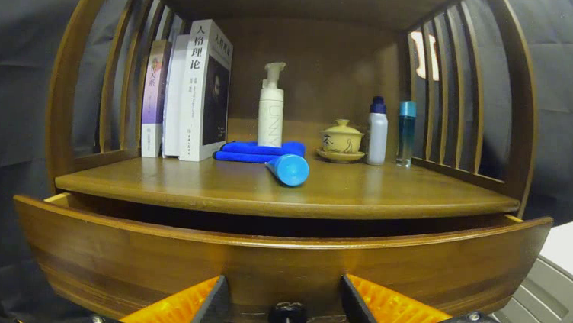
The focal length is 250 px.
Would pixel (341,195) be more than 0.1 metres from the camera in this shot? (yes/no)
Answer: Yes.
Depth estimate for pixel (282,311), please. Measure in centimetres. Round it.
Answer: About 12 centimetres from the camera.
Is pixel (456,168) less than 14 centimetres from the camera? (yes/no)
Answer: No.
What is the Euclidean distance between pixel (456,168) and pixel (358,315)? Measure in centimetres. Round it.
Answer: Roughly 34 centimetres in a straight line.
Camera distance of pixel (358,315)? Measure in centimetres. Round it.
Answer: 10 centimetres, roughly.
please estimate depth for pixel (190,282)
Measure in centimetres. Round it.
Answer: The camera is 13 centimetres from pixel (190,282).
